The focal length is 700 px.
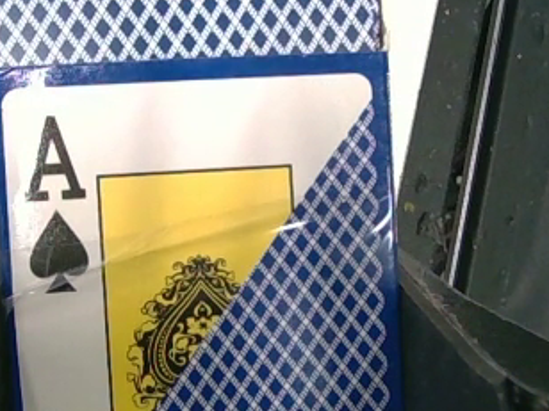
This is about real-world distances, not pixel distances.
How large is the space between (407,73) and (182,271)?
0.242 m

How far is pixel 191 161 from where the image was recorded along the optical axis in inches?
4.42

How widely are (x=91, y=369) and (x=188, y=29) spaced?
0.056 metres

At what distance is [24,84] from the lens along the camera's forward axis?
0.108 metres

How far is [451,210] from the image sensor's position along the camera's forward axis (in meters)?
0.341

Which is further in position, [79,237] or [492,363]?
[79,237]

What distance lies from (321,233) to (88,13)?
0.052m

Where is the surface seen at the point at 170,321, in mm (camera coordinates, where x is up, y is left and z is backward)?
(-18, 17, -112)

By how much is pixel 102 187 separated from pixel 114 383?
0.102ft

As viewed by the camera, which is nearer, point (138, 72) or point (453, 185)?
point (138, 72)

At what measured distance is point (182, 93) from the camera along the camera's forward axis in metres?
0.112

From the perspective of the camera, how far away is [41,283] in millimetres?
108

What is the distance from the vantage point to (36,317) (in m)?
0.097

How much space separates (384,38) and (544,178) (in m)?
0.251

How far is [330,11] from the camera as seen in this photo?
115 millimetres

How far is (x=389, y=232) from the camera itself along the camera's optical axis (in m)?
0.117

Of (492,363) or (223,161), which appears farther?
(223,161)

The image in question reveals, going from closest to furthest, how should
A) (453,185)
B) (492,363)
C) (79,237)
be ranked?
(492,363), (79,237), (453,185)

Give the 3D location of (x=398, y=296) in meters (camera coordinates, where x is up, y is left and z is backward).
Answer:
(-0.014, -0.019, -0.113)

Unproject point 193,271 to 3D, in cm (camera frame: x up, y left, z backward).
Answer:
(-1.0, 1.3, -11.3)

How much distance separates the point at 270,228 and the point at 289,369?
0.90 inches

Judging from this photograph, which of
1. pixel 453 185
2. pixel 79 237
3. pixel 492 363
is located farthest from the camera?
pixel 453 185

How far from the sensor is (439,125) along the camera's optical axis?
33.5cm
